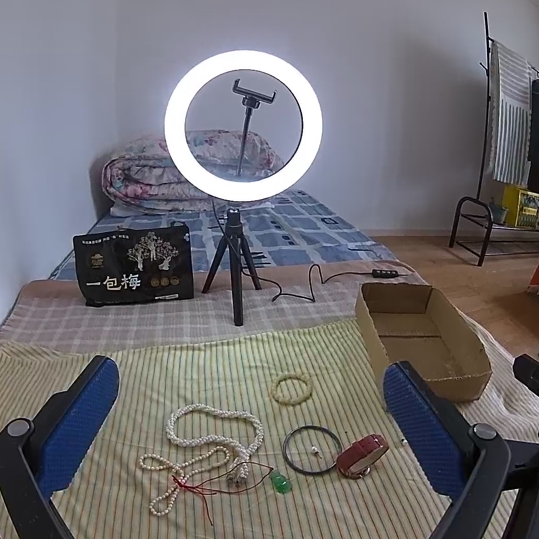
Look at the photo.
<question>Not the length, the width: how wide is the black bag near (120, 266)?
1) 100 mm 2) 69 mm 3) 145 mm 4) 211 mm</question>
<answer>3)</answer>
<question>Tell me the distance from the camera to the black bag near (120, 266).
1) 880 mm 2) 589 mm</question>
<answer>2)</answer>
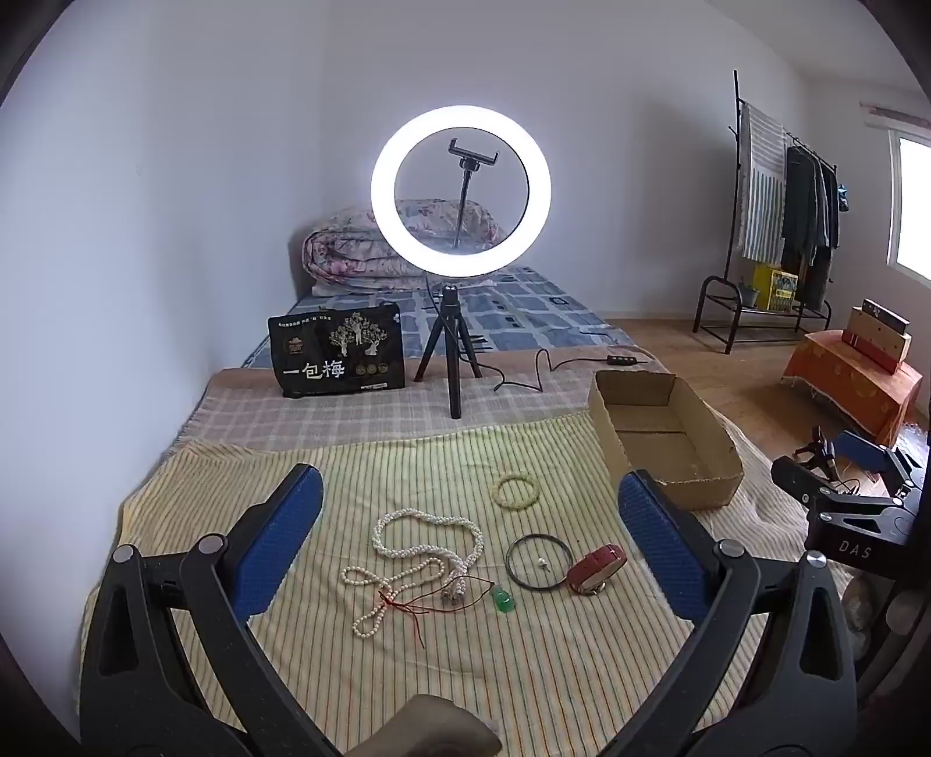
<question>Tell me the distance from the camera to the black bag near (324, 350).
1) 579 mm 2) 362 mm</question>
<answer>1)</answer>
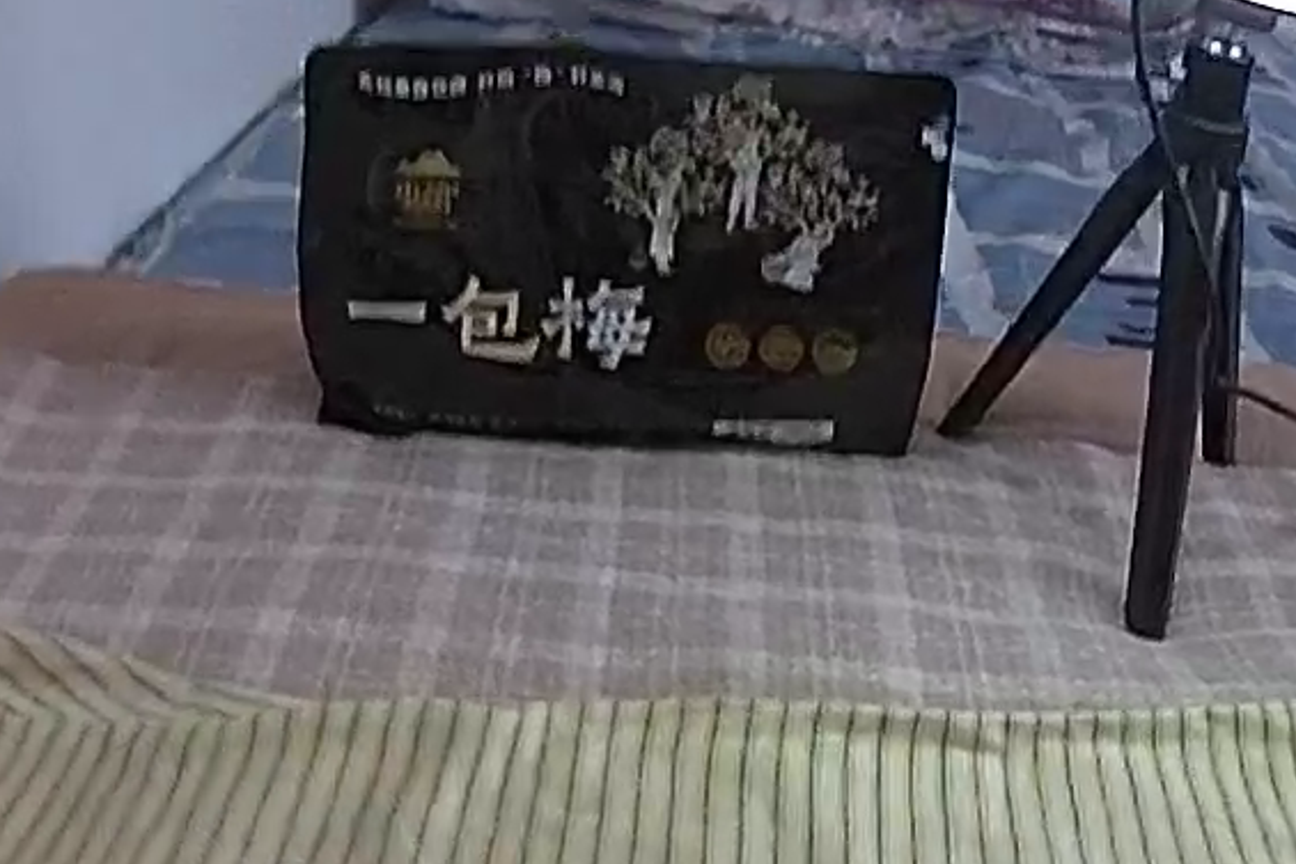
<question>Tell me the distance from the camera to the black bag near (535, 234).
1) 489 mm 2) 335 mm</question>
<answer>1)</answer>
